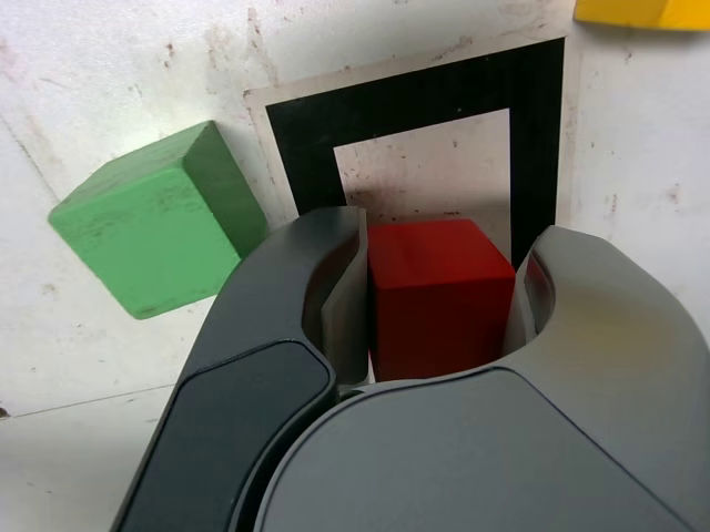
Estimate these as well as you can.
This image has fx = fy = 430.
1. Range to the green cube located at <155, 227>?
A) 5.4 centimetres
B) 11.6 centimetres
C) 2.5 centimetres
B)
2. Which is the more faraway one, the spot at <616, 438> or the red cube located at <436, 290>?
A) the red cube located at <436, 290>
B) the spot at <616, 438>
A)
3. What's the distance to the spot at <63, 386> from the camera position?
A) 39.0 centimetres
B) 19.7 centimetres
B)
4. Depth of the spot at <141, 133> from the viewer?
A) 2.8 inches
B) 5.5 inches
B)
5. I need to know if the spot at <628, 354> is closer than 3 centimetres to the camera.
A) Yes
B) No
B)
